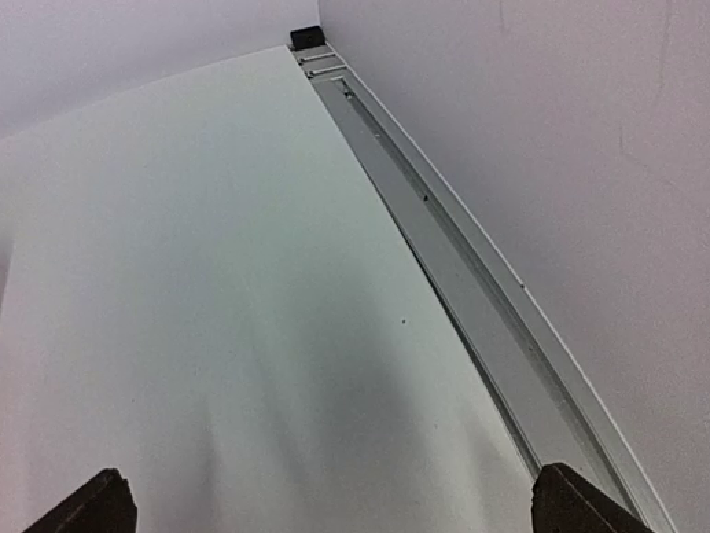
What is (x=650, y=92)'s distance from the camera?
0.379ft

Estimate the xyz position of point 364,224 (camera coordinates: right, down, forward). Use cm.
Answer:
(0.5, -2.1, 23.8)

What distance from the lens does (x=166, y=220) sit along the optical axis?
0.248 metres

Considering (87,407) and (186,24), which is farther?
(186,24)

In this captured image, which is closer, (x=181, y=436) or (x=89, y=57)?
(x=181, y=436)

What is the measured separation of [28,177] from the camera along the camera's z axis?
0.945 feet

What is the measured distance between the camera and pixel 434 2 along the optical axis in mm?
206

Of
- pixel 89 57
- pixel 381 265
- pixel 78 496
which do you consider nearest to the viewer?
pixel 78 496

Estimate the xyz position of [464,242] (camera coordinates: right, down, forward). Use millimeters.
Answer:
(56, -12, 239)

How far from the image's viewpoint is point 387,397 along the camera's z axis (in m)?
0.178

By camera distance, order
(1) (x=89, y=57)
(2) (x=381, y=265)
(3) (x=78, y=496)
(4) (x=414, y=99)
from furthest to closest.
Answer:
(1) (x=89, y=57) → (4) (x=414, y=99) → (2) (x=381, y=265) → (3) (x=78, y=496)

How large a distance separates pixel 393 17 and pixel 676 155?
0.637 feet

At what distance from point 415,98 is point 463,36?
71mm

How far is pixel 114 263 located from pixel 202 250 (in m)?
0.051

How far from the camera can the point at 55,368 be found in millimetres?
188

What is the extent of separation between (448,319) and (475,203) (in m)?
0.073

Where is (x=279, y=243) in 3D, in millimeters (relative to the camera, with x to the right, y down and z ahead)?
(-38, -11, 233)

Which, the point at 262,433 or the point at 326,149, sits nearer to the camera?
the point at 262,433

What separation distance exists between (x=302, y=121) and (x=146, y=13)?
0.643ft

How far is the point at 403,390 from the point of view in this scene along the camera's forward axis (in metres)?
0.180

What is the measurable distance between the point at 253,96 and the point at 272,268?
6.61 inches

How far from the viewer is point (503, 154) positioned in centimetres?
20.2

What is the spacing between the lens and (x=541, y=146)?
0.175 m
